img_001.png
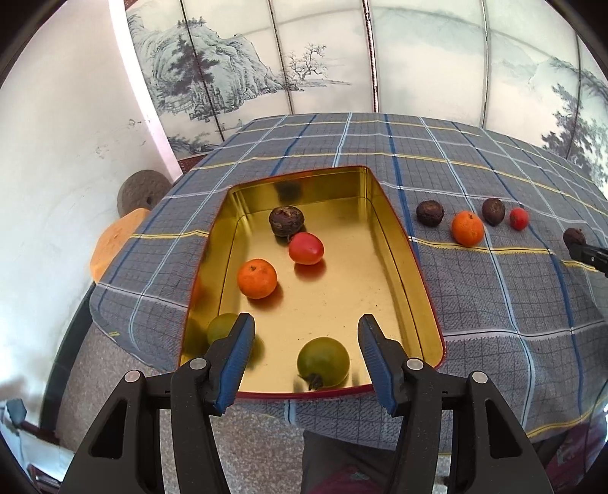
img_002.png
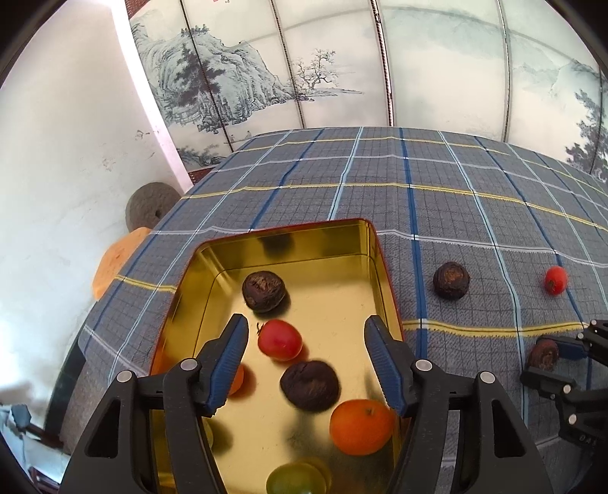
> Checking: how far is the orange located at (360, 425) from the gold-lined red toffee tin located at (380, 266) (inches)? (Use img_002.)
4.6 inches
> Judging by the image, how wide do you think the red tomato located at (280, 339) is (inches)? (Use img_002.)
It's about 1.3 inches across.
